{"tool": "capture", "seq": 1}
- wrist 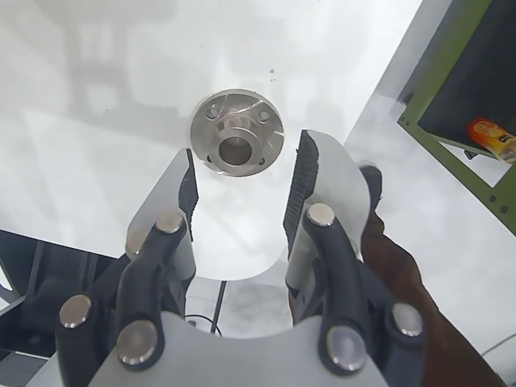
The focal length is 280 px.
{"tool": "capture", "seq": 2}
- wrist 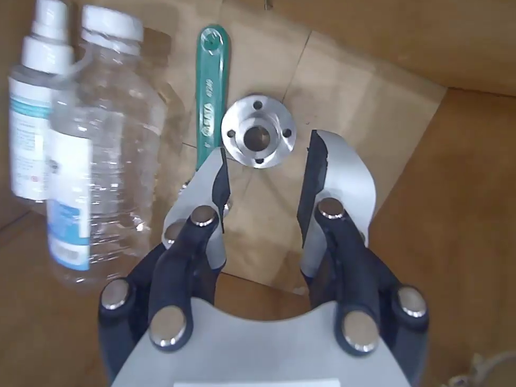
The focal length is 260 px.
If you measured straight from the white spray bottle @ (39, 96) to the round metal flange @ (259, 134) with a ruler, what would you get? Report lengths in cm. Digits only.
13.8
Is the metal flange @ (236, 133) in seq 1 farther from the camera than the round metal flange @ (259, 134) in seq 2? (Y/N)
N
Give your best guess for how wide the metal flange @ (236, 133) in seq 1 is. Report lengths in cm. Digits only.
5.6
